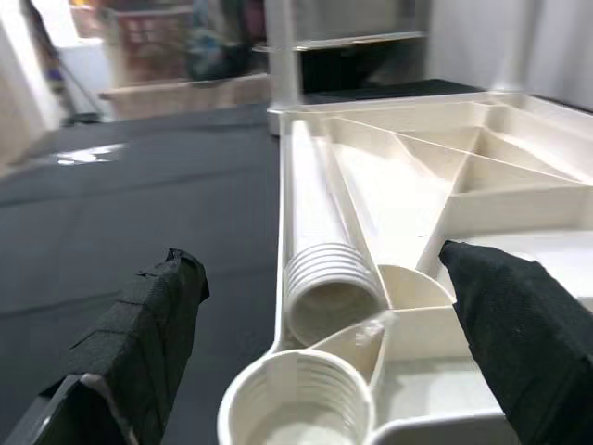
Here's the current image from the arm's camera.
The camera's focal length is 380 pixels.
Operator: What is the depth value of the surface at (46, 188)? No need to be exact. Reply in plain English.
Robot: 42 cm or so.
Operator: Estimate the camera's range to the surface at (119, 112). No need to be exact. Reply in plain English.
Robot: Around 108 cm.
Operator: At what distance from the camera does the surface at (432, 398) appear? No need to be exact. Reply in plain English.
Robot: 15 cm, roughly.
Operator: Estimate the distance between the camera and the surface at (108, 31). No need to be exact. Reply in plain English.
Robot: Estimated at 105 cm.
